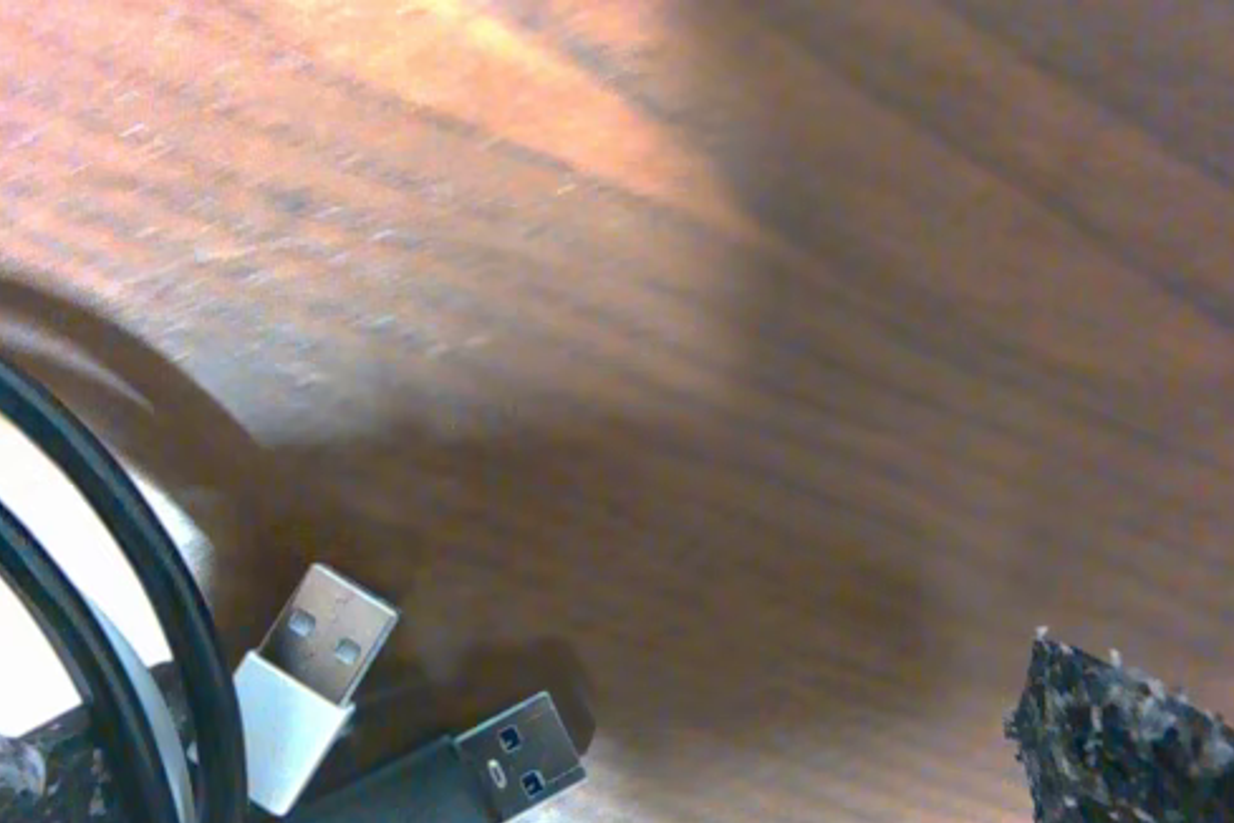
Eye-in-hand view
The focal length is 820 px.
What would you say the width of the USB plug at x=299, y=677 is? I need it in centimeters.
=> Roughly 1.3 centimeters
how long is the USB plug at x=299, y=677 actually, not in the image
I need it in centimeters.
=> Roughly 2.4 centimeters
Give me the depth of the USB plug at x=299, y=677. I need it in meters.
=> Roughly 0.094 meters
